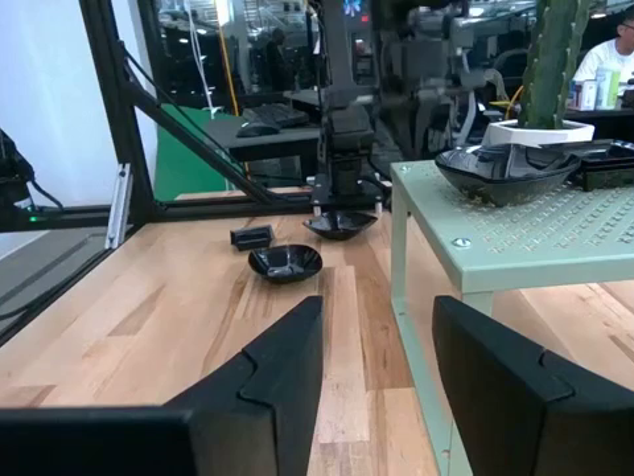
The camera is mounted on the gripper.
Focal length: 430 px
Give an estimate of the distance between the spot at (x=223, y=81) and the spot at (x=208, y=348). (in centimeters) 342.3 cm
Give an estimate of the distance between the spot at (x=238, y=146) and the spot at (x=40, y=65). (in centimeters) 234.2 cm
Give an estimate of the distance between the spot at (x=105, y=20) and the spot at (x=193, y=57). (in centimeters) 307.0 cm
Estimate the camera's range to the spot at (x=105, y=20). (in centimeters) 64.9 cm
